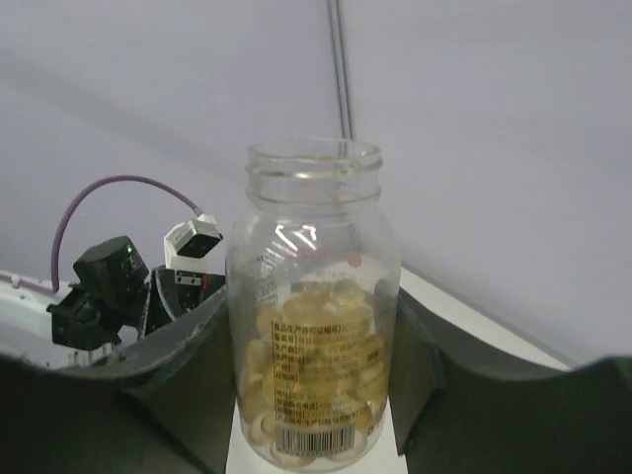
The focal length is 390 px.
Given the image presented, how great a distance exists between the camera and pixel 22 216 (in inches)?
30.77

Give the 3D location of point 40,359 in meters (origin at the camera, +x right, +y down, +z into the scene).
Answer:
(-0.410, 0.178, 0.564)

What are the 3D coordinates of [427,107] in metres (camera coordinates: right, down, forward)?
(0.222, -0.269, 0.776)

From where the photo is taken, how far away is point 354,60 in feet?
3.059

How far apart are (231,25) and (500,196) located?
0.635 metres

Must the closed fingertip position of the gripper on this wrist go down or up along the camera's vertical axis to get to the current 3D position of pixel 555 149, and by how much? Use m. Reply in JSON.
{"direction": "up", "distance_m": 0.155}

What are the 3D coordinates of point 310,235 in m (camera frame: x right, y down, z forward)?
(-0.002, -0.001, 0.091)

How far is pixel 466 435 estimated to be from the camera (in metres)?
0.065

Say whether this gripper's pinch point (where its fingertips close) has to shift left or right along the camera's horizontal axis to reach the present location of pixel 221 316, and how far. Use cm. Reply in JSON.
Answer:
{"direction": "left", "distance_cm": 2.5}

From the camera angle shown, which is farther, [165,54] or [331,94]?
[331,94]

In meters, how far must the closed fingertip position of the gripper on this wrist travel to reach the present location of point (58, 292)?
0.466

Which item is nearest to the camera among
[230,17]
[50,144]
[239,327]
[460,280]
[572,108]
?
[239,327]

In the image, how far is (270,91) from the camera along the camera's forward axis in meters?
0.885

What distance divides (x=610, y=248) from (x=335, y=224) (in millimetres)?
633

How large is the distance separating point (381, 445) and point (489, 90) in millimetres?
599

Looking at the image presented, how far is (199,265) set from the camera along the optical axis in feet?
1.493

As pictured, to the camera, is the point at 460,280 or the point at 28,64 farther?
the point at 460,280

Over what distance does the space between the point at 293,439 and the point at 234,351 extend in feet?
0.099

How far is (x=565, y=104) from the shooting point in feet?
1.793

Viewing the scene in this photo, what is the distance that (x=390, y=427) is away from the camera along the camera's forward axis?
606mm

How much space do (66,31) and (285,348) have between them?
0.828m

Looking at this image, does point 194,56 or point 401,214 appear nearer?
point 194,56

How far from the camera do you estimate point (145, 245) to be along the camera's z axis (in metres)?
0.884

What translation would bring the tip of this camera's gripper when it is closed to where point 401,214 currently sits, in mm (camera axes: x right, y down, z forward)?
(214, -81, 826)

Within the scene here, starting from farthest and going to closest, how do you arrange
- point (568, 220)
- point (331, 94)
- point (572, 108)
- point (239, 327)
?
point (331, 94) → point (568, 220) → point (572, 108) → point (239, 327)

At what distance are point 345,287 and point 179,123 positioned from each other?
2.720 ft

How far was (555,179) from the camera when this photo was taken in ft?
1.957
